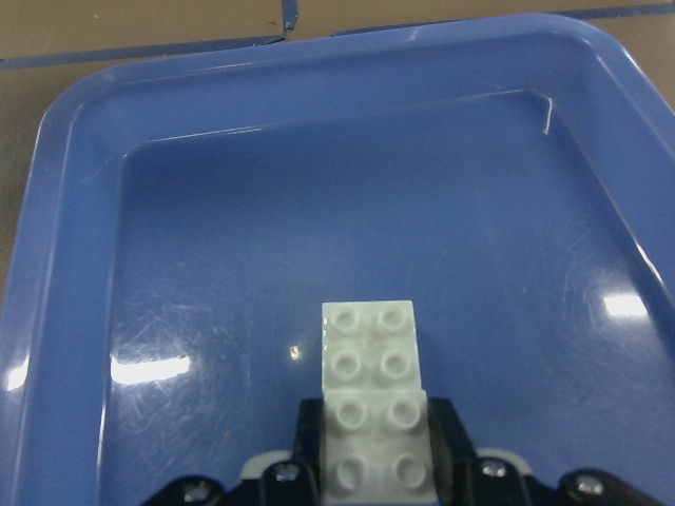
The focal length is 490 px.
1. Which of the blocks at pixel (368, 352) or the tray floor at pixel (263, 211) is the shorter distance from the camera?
the blocks
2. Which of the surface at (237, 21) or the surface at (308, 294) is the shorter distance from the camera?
the surface at (308, 294)
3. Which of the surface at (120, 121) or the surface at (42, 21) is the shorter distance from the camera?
the surface at (120, 121)
